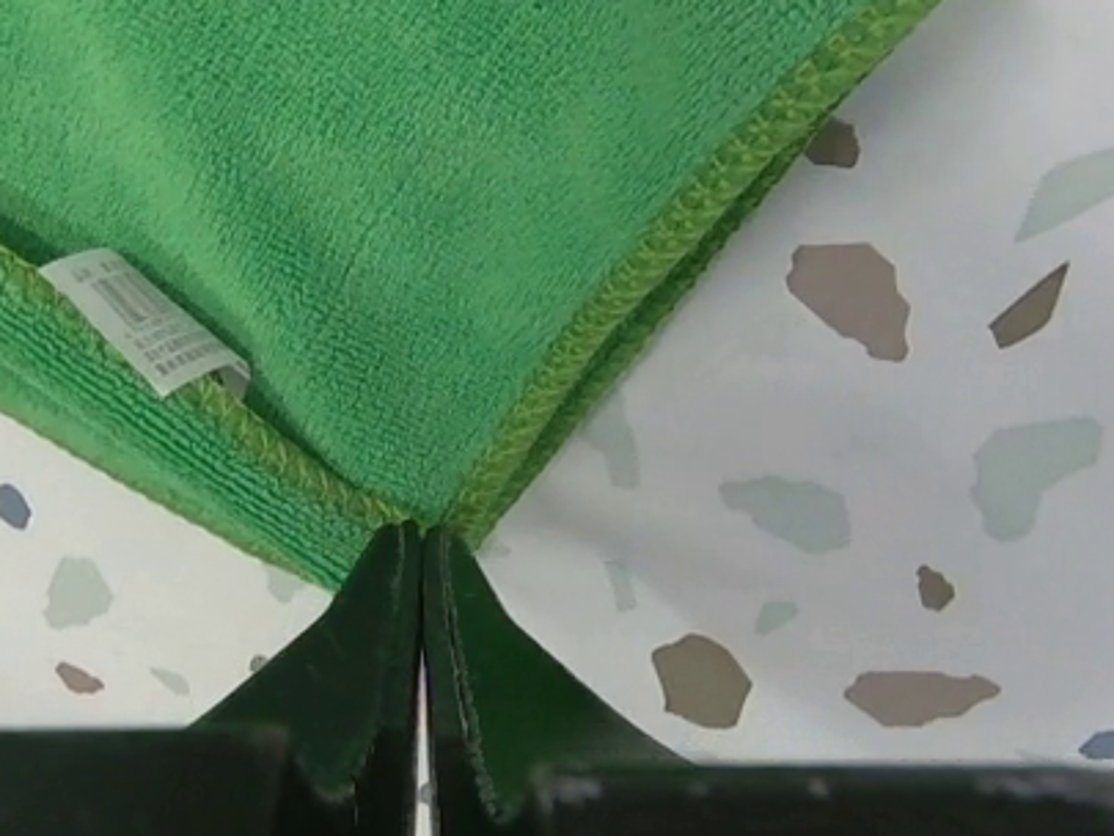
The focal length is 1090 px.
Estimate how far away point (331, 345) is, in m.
0.157
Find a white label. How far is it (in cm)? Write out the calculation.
Location: (155, 336)
Edges: (122, 354), (168, 299)
Span in the image = √((168 − 122)² + (354 − 299)²) = 72 px
True span ≈ 1.1 cm
Distance = focal length × true span / span in the image = 1090 × 1.1 / 72 = 16.7 cm
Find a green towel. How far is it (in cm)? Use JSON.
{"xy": [419, 56], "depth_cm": 13.5}
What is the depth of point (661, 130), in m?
0.132
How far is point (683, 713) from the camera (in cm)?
18.9
